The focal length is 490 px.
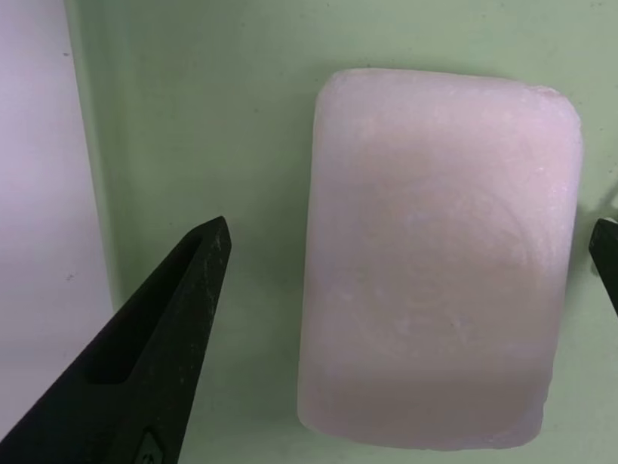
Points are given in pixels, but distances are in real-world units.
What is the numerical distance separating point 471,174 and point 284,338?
7.1 centimetres

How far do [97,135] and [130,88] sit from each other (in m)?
0.016

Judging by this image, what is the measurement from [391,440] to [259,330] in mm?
49

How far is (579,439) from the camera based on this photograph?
0.427ft

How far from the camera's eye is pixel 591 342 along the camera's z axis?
5.01 inches

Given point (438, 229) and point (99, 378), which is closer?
point (99, 378)

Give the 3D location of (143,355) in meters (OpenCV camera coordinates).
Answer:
(-0.026, 0.020, 0.081)

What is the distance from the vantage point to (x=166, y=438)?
84 millimetres

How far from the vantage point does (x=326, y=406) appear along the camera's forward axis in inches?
4.49

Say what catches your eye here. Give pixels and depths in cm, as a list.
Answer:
- white soap-like bar (436, 258): 10.7 cm

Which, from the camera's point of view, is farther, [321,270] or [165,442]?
[321,270]

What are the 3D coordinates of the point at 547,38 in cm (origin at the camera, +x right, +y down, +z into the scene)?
(6.3, -5.1, 12.2)

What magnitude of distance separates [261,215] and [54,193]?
6.0 cm

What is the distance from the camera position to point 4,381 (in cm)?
15.6

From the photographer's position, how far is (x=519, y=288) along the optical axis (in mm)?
106

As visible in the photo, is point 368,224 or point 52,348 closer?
point 368,224

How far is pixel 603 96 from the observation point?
121mm

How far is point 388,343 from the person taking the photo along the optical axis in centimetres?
11.0
